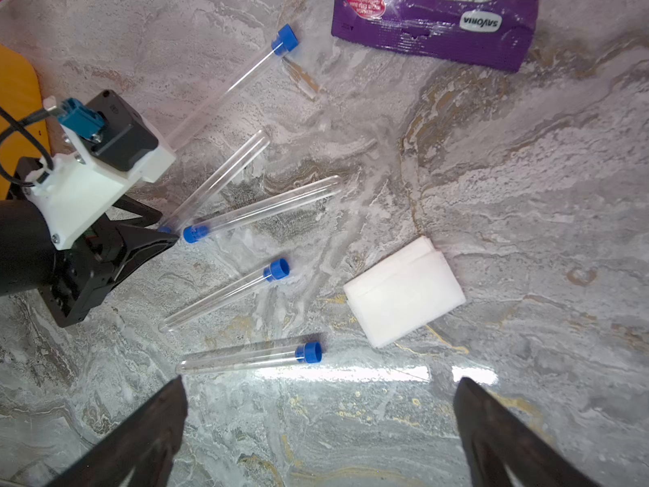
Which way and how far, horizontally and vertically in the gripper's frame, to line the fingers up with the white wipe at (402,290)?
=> It's 6.3cm right and 3.5cm down.
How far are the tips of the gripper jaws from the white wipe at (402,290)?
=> Approximately 12.7cm.
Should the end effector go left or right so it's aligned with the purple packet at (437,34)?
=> For the purple packet at (437,34), it's right.
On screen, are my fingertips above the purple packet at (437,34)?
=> No.
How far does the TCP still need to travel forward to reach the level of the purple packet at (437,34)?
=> The purple packet at (437,34): 16.2cm.
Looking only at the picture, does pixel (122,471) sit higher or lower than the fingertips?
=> Pixel (122,471) is lower in the picture.
